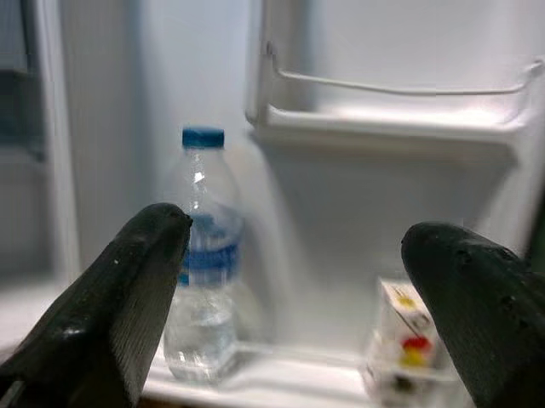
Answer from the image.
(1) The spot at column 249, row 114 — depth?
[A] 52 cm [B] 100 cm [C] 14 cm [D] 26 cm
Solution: [D]
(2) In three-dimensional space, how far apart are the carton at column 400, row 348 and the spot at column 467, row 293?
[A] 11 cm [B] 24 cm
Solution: [B]
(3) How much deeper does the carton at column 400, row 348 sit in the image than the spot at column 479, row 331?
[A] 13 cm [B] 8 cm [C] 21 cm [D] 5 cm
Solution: [C]
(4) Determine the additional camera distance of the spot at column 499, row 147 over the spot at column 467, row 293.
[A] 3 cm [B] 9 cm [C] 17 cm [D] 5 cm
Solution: [C]
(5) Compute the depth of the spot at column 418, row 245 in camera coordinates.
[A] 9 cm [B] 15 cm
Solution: [A]
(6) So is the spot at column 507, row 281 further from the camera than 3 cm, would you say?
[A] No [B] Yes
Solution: [B]
